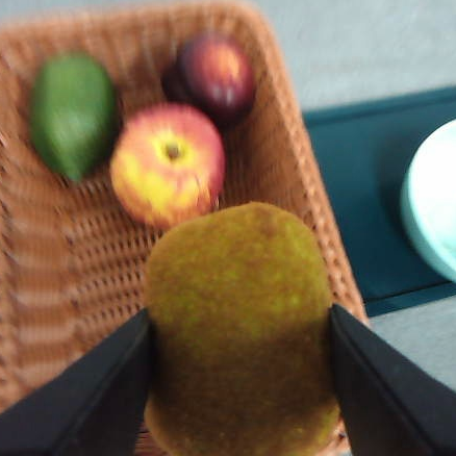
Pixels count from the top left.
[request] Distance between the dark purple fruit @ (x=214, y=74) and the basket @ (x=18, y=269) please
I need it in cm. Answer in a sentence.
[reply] The vector from the dark purple fruit @ (x=214, y=74) to the basket @ (x=18, y=269) has a length of 16.2 centimeters.
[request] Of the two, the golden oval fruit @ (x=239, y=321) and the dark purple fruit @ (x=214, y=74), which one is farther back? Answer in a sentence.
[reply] Between the golden oval fruit @ (x=239, y=321) and the dark purple fruit @ (x=214, y=74), the more distant from the lens is the dark purple fruit.
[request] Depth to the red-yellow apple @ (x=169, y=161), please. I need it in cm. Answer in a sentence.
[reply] From the lens, the red-yellow apple @ (x=169, y=161) is about 26.8 centimeters away.
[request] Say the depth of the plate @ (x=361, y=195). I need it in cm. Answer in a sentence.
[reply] The range from the camera to the plate @ (x=361, y=195) is 36.0 centimeters.
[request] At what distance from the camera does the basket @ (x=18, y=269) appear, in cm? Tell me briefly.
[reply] The basket @ (x=18, y=269) sits 26.4 centimeters from the camera.
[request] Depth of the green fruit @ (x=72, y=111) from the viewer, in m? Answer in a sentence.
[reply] The distance between the lens and the green fruit @ (x=72, y=111) is 0.285 meters.
